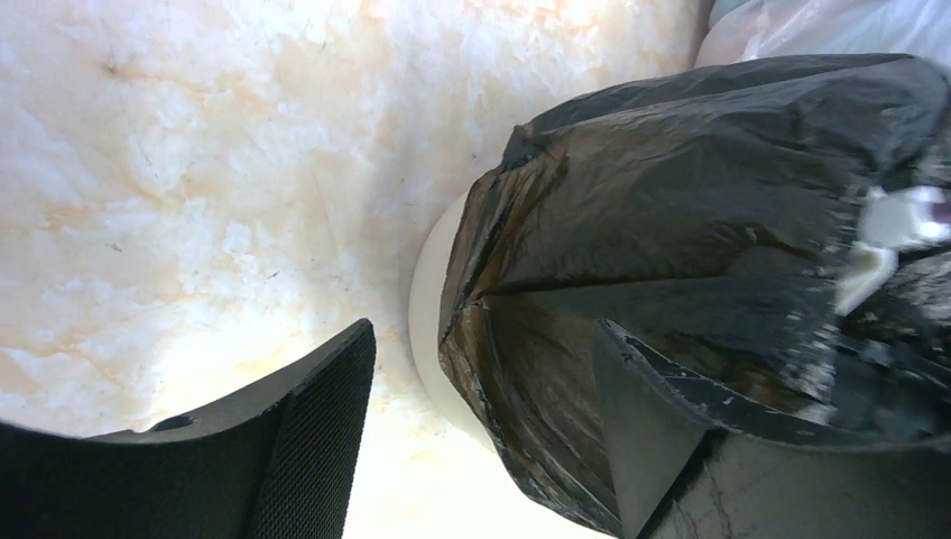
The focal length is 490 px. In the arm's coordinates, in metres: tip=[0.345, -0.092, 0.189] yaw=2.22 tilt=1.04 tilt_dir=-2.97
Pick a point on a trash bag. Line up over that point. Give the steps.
Trash bag: at (662, 212)
Spot straight below the gripper: (299, 302)
Offset right in the picture ≈ 0.057 m
Offset up in the picture ≈ 0.038 m
Picture right, in the arm's axes = (cos(yaw), sin(yaw)) = (cos(2.22), sin(2.22)) = (-0.605, 0.797)
Picture up, in the arm's axes = (-sin(yaw), cos(yaw)) = (-0.797, -0.605)
Move = offset right × picture right + offset up × picture up = 0.057 × (-0.605, 0.797) + 0.038 × (-0.797, -0.605) = (-0.065, 0.022) m
Target = tip + move = (0.345, -0.092) + (-0.065, 0.022) = (0.280, -0.070) m
Distance to move = √((-0.065)² + 0.022²) = 0.069 m
Lined up before the move (within 0.02 m)? 0.069 ≥ 0.02, so no
